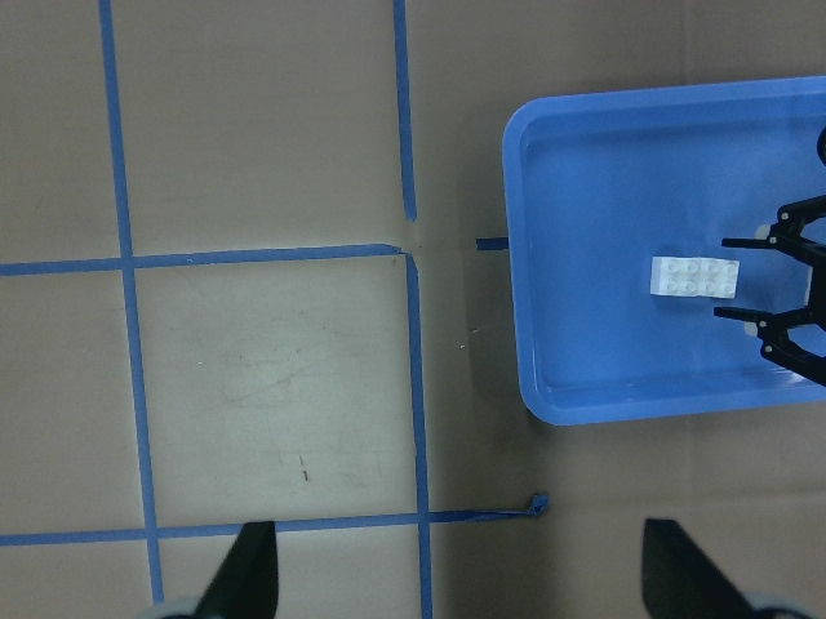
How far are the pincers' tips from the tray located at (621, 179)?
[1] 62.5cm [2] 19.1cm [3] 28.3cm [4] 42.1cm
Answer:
4
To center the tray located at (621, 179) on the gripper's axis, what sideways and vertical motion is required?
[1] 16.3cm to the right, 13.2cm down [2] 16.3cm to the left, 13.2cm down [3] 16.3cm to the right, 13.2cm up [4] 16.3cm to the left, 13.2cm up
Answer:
3
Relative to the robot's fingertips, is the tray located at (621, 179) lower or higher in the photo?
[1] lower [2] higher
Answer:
2
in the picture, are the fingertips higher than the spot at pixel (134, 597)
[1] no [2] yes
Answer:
2
